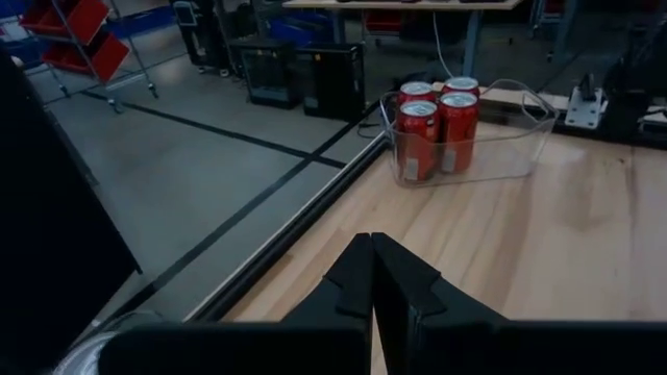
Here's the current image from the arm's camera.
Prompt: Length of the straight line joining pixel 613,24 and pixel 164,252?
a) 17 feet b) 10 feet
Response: a

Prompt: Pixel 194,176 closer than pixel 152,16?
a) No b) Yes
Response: b

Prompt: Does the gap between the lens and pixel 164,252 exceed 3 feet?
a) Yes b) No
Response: a

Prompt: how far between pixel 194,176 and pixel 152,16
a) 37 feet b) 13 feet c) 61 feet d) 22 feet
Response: b

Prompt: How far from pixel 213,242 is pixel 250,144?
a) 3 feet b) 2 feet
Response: a

